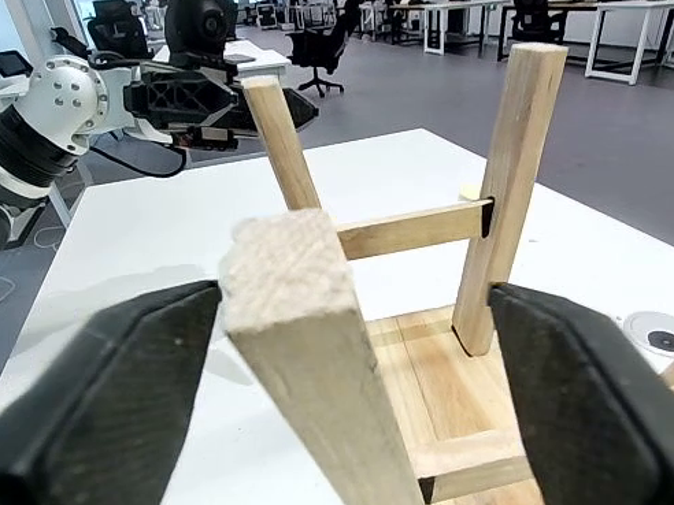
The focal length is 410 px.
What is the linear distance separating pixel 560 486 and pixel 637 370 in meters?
0.024

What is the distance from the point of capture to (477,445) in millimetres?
160

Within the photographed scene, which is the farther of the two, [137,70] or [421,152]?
[421,152]

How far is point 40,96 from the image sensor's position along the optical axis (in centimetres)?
33.3

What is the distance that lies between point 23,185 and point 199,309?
1.149ft

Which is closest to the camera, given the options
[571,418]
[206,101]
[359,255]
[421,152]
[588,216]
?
[571,418]

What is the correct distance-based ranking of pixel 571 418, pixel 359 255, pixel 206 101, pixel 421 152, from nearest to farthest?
pixel 571 418 < pixel 359 255 < pixel 206 101 < pixel 421 152

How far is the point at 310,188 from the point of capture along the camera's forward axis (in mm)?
206

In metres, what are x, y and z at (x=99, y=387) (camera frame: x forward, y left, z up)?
(0.061, 0.034, -0.020)

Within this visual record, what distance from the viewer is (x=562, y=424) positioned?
0.066 meters

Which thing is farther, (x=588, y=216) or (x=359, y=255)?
(x=588, y=216)

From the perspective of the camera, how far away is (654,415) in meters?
0.053

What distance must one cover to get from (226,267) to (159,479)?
40mm

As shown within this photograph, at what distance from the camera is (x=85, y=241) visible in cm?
59.2

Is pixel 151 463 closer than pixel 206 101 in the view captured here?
Yes

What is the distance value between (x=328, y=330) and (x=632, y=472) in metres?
0.048

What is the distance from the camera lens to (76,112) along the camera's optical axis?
0.336 meters

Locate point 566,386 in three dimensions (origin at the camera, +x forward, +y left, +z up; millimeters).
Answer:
(65, -37, -22)

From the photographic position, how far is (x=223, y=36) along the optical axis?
31.9cm

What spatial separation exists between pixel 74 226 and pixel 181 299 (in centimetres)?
65.3

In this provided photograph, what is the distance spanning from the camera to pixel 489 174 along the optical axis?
231 mm

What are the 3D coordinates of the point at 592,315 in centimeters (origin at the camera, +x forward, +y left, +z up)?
(7.0, -4.4, -1.1)

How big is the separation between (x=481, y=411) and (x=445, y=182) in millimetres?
473
